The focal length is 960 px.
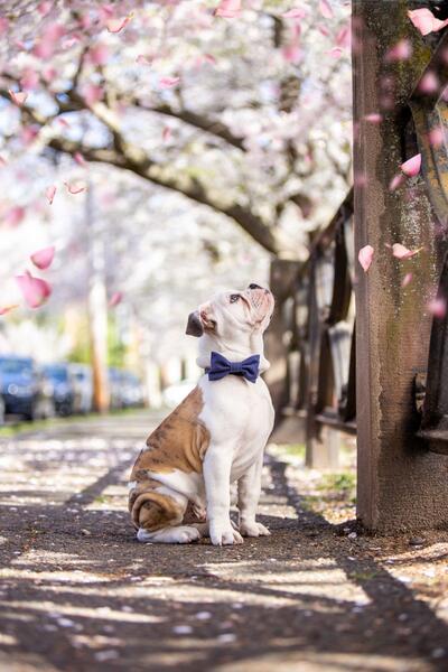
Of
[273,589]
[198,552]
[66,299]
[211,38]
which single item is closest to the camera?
[273,589]

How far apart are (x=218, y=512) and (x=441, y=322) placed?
1303 mm

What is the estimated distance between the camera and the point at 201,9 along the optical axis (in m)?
9.41

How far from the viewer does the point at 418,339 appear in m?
4.38

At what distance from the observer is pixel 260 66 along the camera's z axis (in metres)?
13.5

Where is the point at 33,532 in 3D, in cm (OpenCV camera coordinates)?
(-93, 96, 470)

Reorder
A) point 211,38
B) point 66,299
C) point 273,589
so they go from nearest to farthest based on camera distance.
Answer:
1. point 273,589
2. point 211,38
3. point 66,299

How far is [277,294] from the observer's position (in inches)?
444

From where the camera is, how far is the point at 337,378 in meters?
6.41

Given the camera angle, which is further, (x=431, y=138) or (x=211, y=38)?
(x=211, y=38)

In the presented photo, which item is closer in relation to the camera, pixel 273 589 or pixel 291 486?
pixel 273 589

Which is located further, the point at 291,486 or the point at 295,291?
the point at 295,291

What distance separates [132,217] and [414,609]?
21806 millimetres

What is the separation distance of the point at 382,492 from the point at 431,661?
80.2 inches

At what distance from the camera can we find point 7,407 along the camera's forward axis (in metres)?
22.4

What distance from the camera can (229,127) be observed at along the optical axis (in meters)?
12.4

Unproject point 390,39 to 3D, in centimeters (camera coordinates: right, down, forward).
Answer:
(77, -137, 444)

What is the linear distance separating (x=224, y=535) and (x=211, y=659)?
6.24 ft

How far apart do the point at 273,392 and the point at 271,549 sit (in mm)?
7323

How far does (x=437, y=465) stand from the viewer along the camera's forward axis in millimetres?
4344

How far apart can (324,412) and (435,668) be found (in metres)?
5.17

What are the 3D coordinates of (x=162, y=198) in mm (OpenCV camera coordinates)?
(-1465, -3292, 23125)

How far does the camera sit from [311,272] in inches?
317
